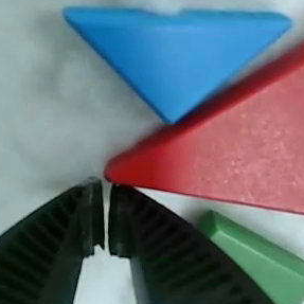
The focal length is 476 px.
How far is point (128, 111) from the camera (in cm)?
11.6
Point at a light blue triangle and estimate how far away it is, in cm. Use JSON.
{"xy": [176, 47], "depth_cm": 10.0}
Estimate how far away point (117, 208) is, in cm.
11.7
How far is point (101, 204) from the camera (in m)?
0.121
